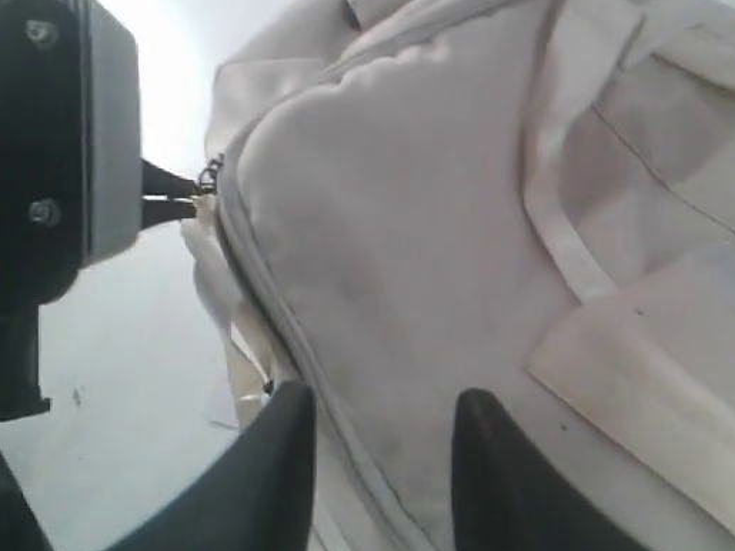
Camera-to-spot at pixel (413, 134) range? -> 34.8 centimetres
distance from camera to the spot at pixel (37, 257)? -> 18.9 centimetres
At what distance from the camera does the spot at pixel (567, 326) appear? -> 35.3 centimetres
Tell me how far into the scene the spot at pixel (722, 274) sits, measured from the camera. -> 34.3 centimetres
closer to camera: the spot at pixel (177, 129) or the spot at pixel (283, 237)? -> the spot at pixel (283, 237)
